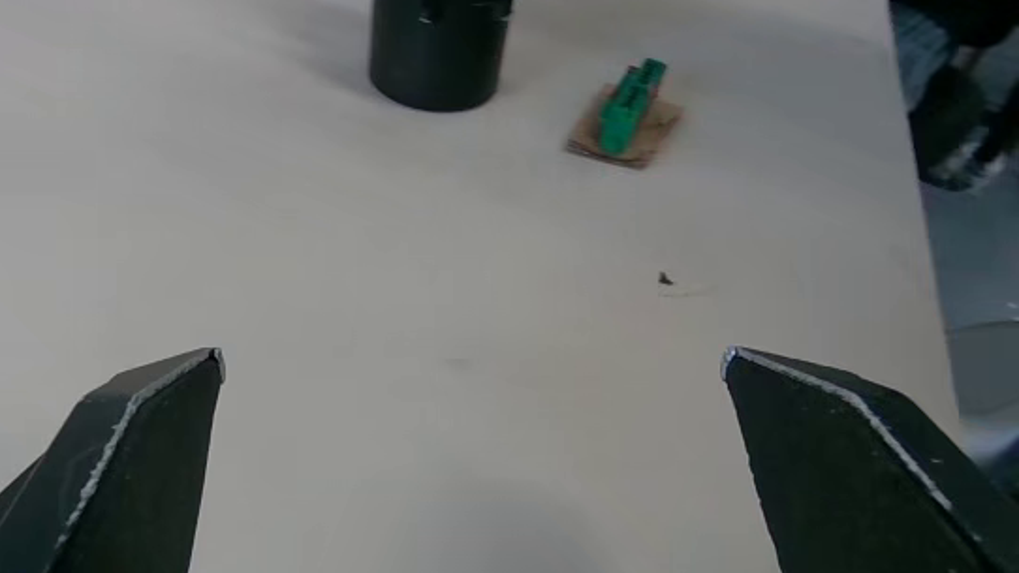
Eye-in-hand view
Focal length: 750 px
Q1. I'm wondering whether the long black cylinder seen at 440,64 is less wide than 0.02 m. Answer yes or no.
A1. No.

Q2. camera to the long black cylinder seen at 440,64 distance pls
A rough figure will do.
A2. Around 25 cm.

